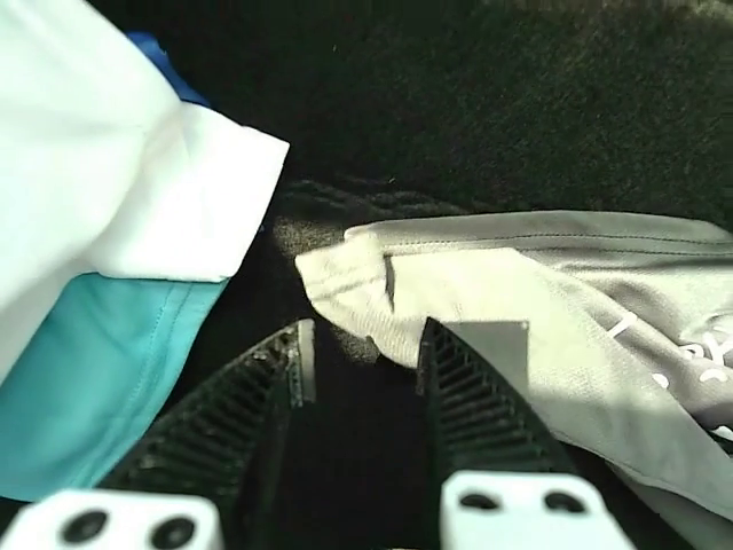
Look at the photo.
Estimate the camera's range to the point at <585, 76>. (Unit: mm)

196 millimeters

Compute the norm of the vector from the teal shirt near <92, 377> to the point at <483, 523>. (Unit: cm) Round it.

18 centimeters

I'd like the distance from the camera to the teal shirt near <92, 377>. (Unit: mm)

208 millimeters

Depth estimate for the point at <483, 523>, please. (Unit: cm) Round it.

7 centimeters

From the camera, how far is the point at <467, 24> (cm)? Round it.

19 centimeters

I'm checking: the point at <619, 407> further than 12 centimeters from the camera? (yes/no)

yes

